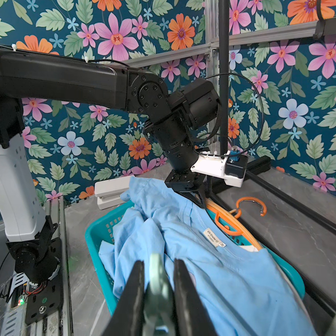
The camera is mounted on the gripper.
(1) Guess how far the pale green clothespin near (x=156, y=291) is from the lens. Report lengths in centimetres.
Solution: The pale green clothespin near (x=156, y=291) sits about 7.5 cm away.
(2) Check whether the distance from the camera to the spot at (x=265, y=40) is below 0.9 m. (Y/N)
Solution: Y
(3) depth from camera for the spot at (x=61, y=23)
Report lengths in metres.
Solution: Estimated at 0.520 m.
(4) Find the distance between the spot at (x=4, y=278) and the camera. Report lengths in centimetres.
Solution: Maybe 46.2 cm.
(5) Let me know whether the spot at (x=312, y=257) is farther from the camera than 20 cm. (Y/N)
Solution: Y
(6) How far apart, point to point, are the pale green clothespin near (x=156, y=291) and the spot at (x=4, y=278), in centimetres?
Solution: It's about 61.1 cm.
